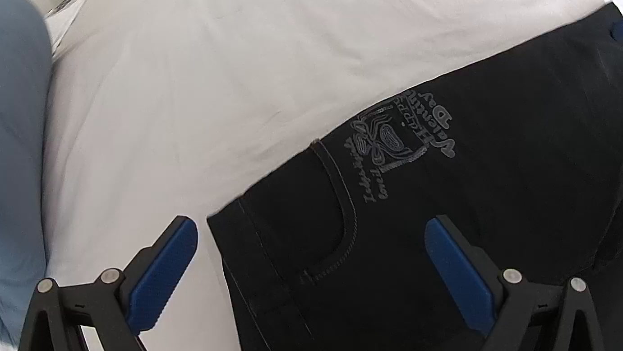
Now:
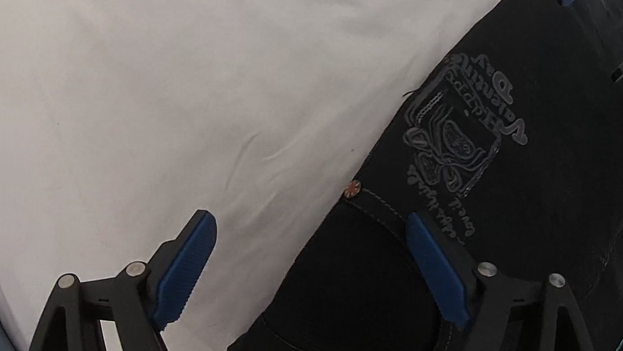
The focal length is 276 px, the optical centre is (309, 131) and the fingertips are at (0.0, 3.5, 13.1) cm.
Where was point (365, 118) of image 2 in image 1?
[341, 117]
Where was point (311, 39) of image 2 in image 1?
[327, 72]
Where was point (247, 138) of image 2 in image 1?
[276, 111]
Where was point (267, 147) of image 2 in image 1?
[285, 118]
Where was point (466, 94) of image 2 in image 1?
[406, 113]
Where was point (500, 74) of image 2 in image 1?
[441, 107]
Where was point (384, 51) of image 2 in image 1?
[366, 85]
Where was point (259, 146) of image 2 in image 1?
[281, 116]
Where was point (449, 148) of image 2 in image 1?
[381, 139]
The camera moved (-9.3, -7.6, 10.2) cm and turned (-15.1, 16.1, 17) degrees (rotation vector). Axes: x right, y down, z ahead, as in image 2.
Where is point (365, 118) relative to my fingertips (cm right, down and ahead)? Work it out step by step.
Same point in image 1: (341, 117)
Lens distortion: small
With the camera's turn undone = (341, 117) rotated by (15.1, -16.1, -17) degrees = (246, 44)
Shift in x = 246 - 365 = -119 px
Pixels from centre = 246 - 309 = -63 px
Depth = (focal length * move right - pixels from centre * move ahead) / shift = (276 * (-9.3) - (-63) * 10.2) / (-119) = (-2566.8 - (-642.6)) / (-119) = -1924.2 / (-119) = 16.2 cm
Right of the camera = (x - centre x) * depth / focal length = (365 - 309) * 16.2 / 276 = 3.3 cm
Down from the camera = (y - centre y) * depth / focal length = (118 - 131) * 16.2 / 276 = -0.8 cm
Offset = (right, down, depth) - fingertips = (3.3, -0.8, 16.2) - (0.0, 3.5, 13.1) = (3.3, -4.3, 3.1) cm
Between the fingers? no
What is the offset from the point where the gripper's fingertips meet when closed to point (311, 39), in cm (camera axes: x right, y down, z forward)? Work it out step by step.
Same point in image 1: (327, 72)
Lens distortion: small
With the camera's turn undone = (327, 72) rotated by (15.1, -16.1, -17) degrees = (214, -4)
Shift in x = 214 - 311 = -97 px
Pixels from centre = 214 - 309 = -95 px
Depth = (focal length * move right - pixels from centre * move ahead) / shift = (276 * (-9.3) - (-95) * 10.2) / (-97) = (-2566.8 - (-969)) / (-97) = -1597.8 / (-97) = 16.5 cm
Right of the camera ~ 0.1 cm
Down from the camera ~ -5.8 cm
Offset = (right, down, depth) - fingertips = (0.1, -5.8, 16.5) - (0.0, 3.5, 13.1) = (0.1, -9.3, 3.4) cm
Between the fingers? no
